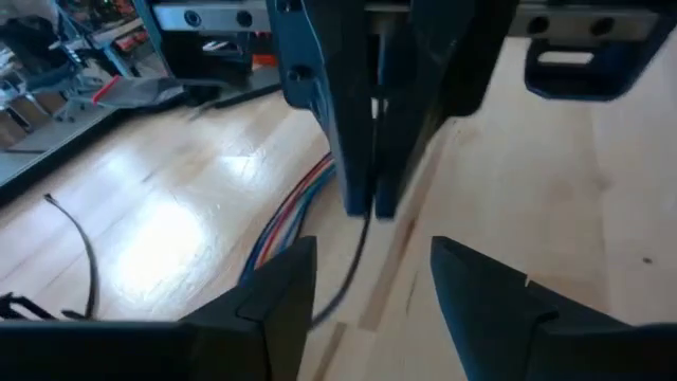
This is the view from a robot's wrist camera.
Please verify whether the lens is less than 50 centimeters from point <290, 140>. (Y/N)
Y
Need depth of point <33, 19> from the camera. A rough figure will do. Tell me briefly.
345 centimeters or so.
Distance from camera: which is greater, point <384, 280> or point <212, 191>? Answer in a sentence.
Point <212, 191> is deeper.
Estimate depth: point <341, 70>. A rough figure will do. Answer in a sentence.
The depth is 8 centimeters.
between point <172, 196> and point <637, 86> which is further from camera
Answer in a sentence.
I think point <172, 196>.
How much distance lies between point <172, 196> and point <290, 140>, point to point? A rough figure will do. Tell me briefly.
12 centimeters
